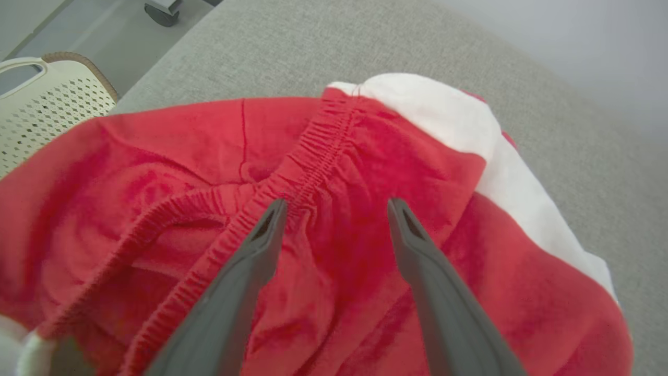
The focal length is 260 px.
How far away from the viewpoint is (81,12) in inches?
21.67

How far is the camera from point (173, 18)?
59.5 cm

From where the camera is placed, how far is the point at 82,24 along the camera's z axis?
22.02 inches

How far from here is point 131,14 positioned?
591 mm

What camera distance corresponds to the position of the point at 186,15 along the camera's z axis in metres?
0.609

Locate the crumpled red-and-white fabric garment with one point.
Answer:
[156,151]

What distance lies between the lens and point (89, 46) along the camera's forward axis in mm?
562
